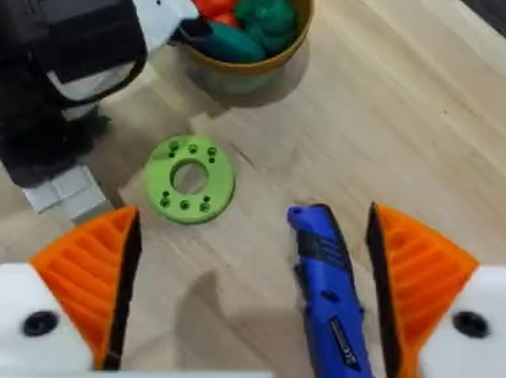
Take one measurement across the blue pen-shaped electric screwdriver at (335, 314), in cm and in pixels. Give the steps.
True size ≈ 5.8 cm
Endpoints: (304, 320), (365, 310)
Size in pixels = √((365 - 304)² + (320 - 310)²) = 62 px
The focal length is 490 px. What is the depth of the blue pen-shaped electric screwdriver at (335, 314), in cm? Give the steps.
Distance = focal length · true size / size in pixels = 490 · 5.8 / 62 = 45.8 cm
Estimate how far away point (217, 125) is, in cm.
51.2
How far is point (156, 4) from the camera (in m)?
0.33
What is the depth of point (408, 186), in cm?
51.3
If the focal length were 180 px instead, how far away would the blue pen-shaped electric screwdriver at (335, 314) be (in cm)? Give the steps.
Distance = focal length · true size / size in pixels = 180 · 5.8 / 62 = 16.8 cm
